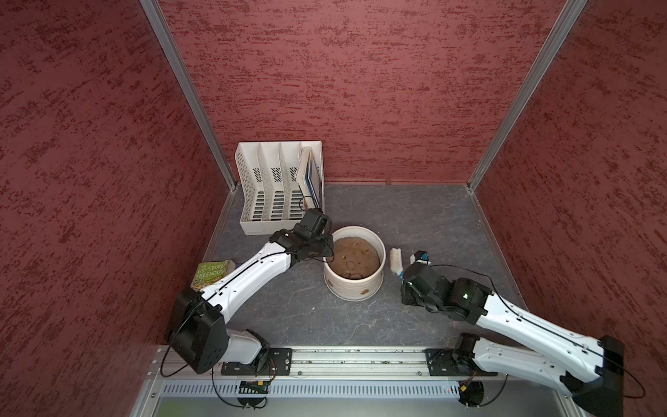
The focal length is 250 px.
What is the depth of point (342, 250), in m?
0.875
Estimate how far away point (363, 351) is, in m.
0.787
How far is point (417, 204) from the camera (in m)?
1.162
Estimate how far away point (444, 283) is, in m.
0.573
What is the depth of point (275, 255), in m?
0.538
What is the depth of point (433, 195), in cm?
119.8
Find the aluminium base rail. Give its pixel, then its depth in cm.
(308, 364), 76.6 cm
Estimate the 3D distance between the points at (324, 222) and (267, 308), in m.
0.422
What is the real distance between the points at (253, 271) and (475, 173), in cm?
111.0
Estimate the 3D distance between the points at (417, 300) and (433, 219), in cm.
53.4
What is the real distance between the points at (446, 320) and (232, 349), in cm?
65.8
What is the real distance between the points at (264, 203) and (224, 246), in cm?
23.7
